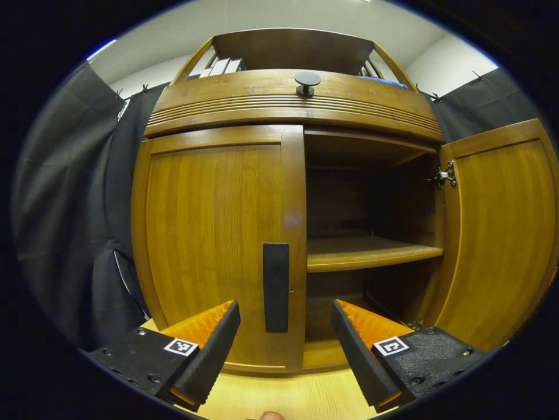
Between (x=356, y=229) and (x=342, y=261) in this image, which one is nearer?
(x=342, y=261)

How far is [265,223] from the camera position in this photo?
0.792 feet

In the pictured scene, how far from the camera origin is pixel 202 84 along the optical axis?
250 mm

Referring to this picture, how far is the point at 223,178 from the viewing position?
24.1cm

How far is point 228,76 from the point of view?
0.825 feet

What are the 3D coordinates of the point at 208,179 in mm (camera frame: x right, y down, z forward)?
(-97, -47, 241)

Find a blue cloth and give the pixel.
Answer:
(387, 82)

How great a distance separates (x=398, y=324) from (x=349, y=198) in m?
0.544

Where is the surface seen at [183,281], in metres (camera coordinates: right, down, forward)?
(-0.146, 0.121, 0.236)

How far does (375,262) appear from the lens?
0.827 feet

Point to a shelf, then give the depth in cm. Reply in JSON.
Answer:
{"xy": [370, 254], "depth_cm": 29.5}

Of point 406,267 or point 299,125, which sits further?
point 406,267

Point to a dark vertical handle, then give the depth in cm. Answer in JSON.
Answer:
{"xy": [275, 287], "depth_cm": 20.1}

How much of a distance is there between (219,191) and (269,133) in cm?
11.4

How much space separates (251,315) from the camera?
9.33 inches

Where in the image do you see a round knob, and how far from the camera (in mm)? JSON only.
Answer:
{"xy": [307, 81], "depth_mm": 207}

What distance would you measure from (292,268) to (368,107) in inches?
12.19

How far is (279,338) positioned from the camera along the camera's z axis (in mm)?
236

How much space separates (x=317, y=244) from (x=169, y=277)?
33.8cm

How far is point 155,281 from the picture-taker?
23.2 centimetres

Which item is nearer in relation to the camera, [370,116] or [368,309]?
[370,116]
